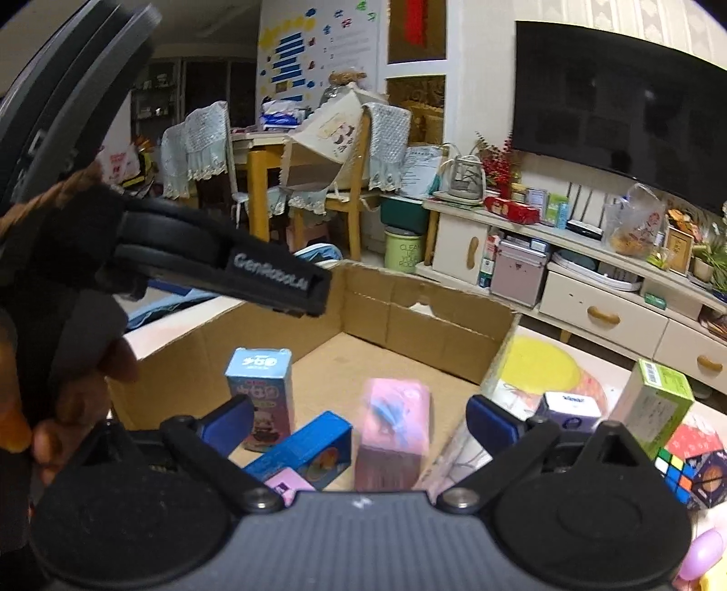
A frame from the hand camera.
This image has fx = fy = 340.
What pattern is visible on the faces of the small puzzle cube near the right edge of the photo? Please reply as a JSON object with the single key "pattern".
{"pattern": "grid of coloured squares"}
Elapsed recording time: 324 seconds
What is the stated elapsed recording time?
324 seconds
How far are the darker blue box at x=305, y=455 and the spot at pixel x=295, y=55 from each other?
around 250.8 centimeters
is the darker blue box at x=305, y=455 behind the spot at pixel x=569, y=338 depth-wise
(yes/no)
no
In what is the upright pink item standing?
An open cardboard box
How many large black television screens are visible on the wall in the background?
One
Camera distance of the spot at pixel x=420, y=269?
around 145.9 centimeters
